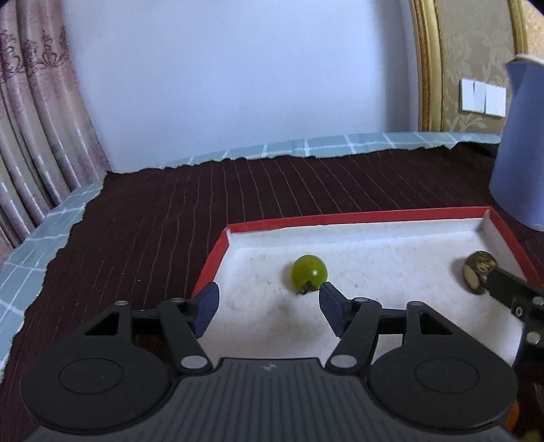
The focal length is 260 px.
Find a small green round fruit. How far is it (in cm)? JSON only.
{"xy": [309, 274], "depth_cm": 21.5}
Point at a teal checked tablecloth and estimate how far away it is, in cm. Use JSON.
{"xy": [306, 146], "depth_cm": 51.1}
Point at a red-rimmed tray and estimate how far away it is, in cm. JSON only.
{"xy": [340, 218], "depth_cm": 25.3}
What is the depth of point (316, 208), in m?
0.33
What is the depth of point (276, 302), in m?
0.23
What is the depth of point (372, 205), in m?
0.32
